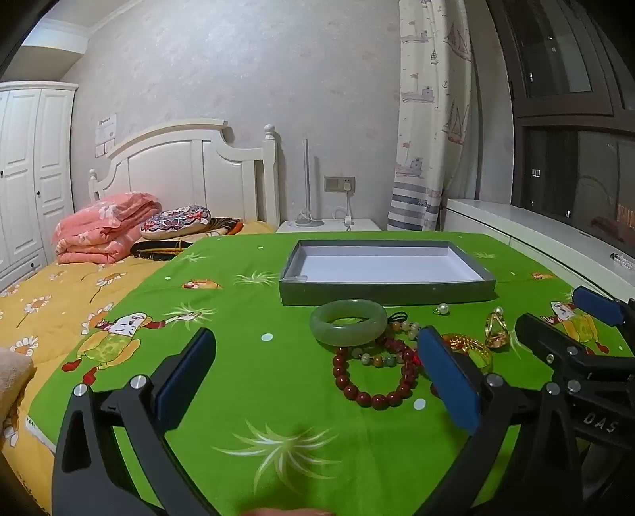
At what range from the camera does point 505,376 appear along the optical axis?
6.22 inches

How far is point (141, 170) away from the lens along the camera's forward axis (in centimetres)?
123.4

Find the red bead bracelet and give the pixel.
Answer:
(373, 381)

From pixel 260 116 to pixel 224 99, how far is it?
0.268 meters

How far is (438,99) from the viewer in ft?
2.227

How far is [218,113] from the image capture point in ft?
3.865

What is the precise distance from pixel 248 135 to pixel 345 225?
2.494ft

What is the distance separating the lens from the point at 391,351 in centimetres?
21.2

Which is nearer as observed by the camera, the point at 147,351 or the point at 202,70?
the point at 147,351

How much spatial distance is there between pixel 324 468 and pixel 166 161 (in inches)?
64.57

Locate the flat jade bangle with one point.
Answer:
[348,322]

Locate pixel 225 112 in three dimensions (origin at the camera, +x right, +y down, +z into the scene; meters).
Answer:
(-0.538, -0.873, 1.179)

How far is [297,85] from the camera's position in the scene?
3.698 feet

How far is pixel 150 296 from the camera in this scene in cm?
31.2

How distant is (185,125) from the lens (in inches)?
44.57

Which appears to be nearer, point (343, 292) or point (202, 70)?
point (343, 292)

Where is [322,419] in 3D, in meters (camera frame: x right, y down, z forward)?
(0.004, 0.114, 0.150)

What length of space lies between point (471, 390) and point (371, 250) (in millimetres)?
382

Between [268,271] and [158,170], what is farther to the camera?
[158,170]
